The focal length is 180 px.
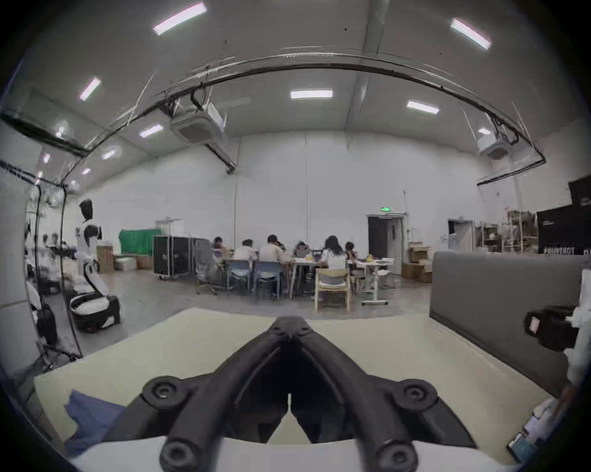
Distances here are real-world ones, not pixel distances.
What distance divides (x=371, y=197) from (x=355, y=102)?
328.6cm

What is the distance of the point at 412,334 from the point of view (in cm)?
88.7

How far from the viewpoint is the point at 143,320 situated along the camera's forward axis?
174.0 cm

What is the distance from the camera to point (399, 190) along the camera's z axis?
6.018m

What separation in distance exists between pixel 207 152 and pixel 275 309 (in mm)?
7090

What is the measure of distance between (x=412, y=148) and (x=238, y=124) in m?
6.985

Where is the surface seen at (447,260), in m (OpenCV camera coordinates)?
(1.075, 0.165, 0.994)

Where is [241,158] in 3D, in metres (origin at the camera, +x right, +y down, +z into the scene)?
(-2.120, -3.064, 6.556)

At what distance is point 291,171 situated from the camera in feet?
20.808

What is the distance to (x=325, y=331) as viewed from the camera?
1081mm

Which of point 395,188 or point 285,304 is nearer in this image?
point 285,304

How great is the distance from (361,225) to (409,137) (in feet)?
15.332

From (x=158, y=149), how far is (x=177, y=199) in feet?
9.681

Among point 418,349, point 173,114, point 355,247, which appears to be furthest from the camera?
point 355,247

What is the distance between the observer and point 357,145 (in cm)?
622.7

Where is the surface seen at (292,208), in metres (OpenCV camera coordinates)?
(-0.087, -0.957, 6.243)

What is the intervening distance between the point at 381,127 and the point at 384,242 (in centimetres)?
455.7

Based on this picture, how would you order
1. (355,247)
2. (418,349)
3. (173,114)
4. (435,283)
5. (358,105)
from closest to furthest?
(418,349) → (435,283) → (173,114) → (358,105) → (355,247)

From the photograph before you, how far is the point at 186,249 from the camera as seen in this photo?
517.2 centimetres

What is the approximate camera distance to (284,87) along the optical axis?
4.163m

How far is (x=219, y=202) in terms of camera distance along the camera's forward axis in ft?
21.304

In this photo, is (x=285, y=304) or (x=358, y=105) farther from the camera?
(x=358, y=105)

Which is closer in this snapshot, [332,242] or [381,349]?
[381,349]
